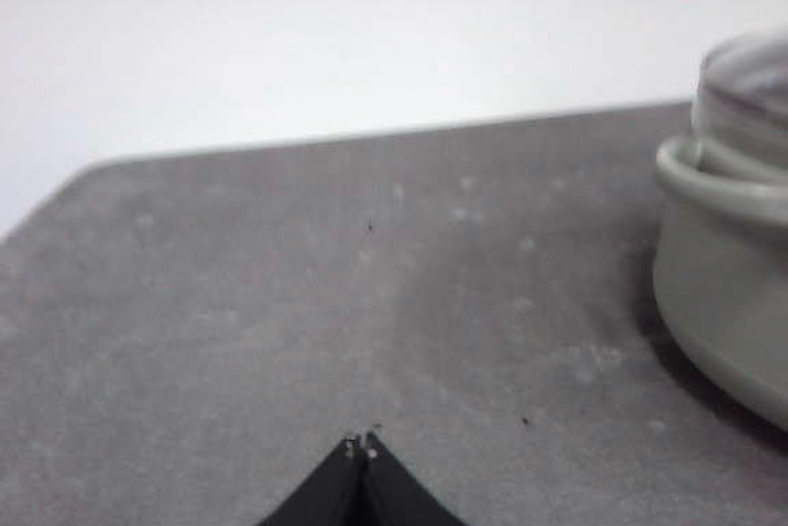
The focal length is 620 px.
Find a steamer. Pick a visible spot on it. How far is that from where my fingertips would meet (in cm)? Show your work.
Where the fingertips would meet: at (360, 453), depth ≈ 13.3 cm
Steamer: at (727, 292), depth ≈ 26.1 cm
Ahead = object depth - fingertip depth = 26.1 - 13.3 = 12.8 cm
Right of the fingertips ≈ 15.3 cm
Down from the fingertips ≈ -4.2 cm
Total distance = sqrt(ahead^2 + right^2 + down^2) = sqrt(12.8^2 + 15.3^2 + (-4.2)^2) = 20.4 cm
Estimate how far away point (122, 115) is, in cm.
74.4
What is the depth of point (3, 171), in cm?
77.7
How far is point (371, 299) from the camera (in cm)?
41.6
